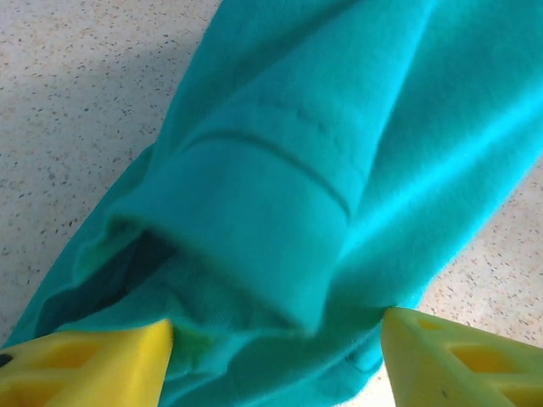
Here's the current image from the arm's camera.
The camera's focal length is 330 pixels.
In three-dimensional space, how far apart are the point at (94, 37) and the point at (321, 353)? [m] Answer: Looks like 0.320 metres.
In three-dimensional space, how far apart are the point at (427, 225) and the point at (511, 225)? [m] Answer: Looks like 0.309 metres.
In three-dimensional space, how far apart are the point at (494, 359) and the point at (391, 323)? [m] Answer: Looks like 0.023 metres.
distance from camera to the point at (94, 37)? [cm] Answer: Around 29.0 centimetres.
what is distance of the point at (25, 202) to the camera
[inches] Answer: Roughly 8.7 inches.
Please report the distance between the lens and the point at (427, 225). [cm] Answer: The depth is 9.0 centimetres.
